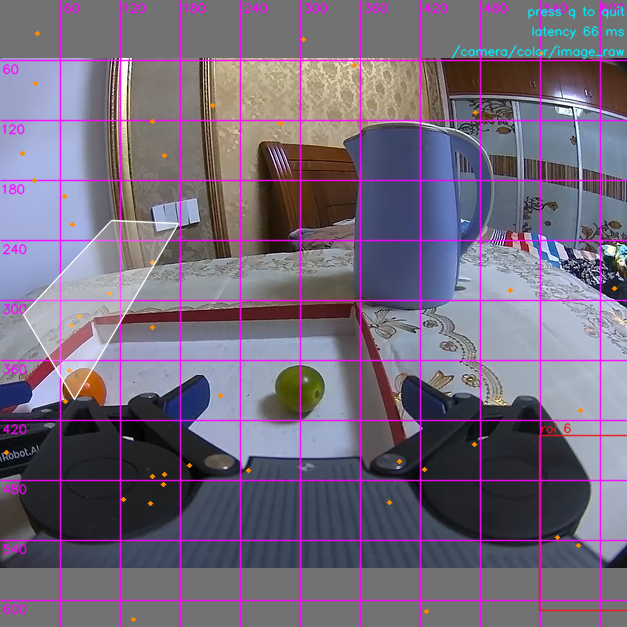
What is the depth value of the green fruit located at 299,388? About 191 mm
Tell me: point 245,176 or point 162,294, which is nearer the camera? Point 162,294
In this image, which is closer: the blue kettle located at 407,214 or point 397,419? Point 397,419
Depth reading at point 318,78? About 1223 mm
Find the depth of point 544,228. About 2351 mm
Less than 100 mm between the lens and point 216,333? No
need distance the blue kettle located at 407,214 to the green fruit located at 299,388 About 241 mm
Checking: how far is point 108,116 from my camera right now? About 630 mm
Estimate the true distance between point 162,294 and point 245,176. About 849 mm
